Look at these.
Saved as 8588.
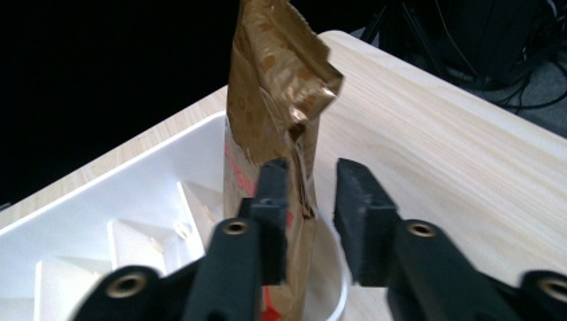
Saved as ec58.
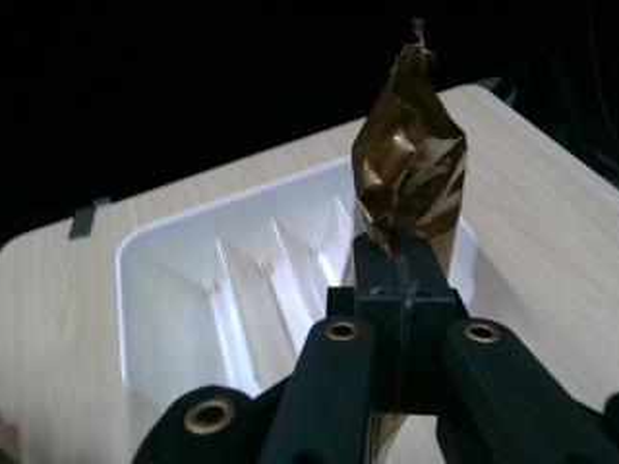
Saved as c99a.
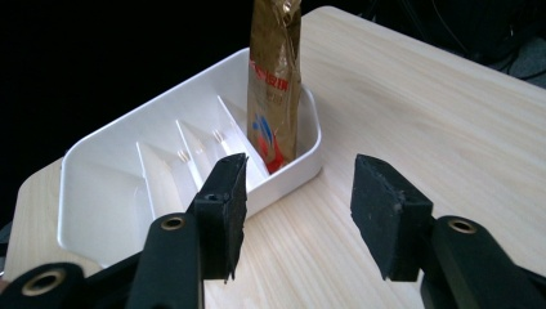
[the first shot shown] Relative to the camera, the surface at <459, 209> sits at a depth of twenty-two centimetres.
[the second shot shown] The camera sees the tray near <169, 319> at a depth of thirty-five centimetres.
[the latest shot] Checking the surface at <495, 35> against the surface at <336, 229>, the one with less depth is the surface at <336, 229>.
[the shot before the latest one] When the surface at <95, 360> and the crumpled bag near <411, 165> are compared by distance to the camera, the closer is the crumpled bag near <411, 165>.
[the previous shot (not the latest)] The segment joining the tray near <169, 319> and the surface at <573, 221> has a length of thirty-seven centimetres.
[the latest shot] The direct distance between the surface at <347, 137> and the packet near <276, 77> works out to twelve centimetres.
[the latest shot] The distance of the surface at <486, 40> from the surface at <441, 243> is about one hundred thirty-six centimetres.
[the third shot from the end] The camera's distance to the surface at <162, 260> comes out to twenty-four centimetres.
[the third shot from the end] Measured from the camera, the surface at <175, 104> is seventy-five centimetres away.
